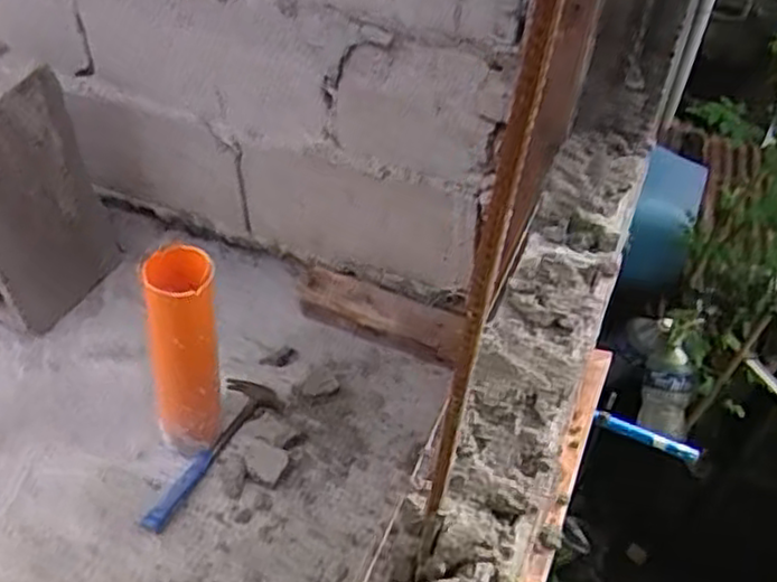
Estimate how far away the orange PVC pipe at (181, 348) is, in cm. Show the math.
Endpoints: (175, 243), (186, 453)
Physical size ≈ 27.1 cm
Size in the image = √((186 − 175)² + (453 − 243)²) = 210 px
Focal length ≈ 810 px
Distance from the camera = focal length × physical size ÷ size in the image = 810 × 27.1 ÷ 210 = 104.5 cm
